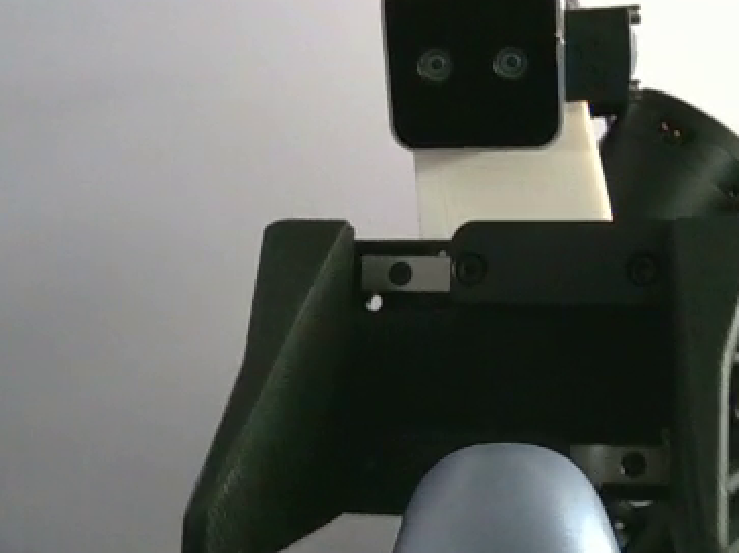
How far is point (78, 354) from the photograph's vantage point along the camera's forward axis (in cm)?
72.1

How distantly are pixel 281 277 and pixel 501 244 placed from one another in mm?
47

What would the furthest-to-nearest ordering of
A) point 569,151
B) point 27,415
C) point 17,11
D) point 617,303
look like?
point 27,415 → point 17,11 → point 569,151 → point 617,303

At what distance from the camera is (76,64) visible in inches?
27.01

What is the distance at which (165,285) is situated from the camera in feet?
2.344

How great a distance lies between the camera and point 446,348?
7.44 inches

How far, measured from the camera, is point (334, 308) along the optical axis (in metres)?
0.181

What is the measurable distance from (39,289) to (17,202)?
67mm

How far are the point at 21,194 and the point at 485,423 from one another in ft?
1.954

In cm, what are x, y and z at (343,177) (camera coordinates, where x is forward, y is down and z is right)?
(70.4, -7.8, -1.8)

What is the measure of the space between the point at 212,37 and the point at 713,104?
40.3 centimetres

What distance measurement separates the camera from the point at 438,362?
0.189m

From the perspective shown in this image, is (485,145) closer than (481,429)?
No

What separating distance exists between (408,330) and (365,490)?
0.034 m

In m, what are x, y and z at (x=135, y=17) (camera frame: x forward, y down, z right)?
(0.681, -0.193, -0.171)

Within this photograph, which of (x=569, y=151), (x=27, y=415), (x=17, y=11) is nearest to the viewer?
(x=569, y=151)

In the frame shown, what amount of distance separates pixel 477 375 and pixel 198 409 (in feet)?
1.880

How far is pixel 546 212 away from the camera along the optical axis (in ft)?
0.670

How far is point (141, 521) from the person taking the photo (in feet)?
2.443

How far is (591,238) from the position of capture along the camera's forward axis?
0.608 feet

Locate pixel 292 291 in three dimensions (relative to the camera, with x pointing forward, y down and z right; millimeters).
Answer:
(170, 3, -14)

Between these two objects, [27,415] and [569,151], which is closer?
[569,151]
